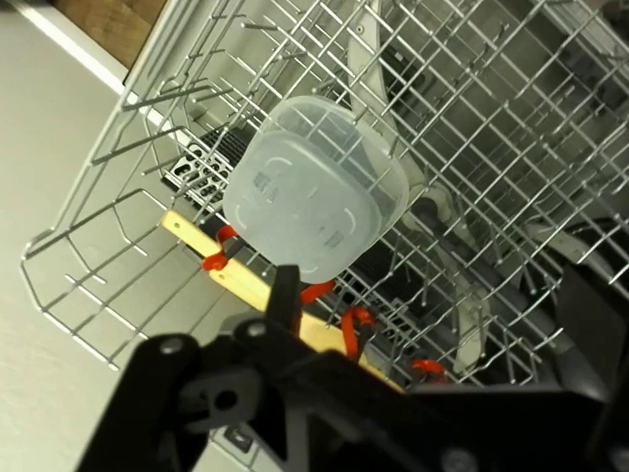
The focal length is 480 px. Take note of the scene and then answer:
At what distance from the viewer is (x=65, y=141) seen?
0.855 meters

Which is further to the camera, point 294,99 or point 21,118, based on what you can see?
point 21,118

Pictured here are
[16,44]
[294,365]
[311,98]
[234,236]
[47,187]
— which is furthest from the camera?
[16,44]

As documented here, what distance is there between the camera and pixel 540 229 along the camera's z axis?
19.09 inches

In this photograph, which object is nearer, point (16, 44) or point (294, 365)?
point (294, 365)

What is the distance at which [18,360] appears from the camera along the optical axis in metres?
0.547

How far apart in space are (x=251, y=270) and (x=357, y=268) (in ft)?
0.423

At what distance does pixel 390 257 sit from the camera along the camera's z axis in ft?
1.857

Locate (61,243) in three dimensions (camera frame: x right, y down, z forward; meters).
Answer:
(-0.341, 0.010, 0.671)

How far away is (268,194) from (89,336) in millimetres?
330

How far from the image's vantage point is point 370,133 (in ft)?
1.474

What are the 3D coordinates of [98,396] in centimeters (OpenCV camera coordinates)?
(-25.0, 18.6, 57.3)

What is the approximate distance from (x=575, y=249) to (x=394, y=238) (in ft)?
0.628

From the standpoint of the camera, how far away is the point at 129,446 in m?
0.082

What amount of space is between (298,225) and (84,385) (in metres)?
0.333

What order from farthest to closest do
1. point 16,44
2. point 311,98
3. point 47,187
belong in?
point 16,44, point 47,187, point 311,98

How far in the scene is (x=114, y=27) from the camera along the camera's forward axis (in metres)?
1.121

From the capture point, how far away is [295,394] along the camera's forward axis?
0.093 metres

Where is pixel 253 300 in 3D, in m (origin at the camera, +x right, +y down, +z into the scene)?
(-0.074, 0.079, 0.593)

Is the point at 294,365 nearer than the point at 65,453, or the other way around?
the point at 294,365

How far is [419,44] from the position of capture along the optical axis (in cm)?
48.1

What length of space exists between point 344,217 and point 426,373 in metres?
0.242

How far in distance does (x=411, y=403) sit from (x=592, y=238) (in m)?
0.487
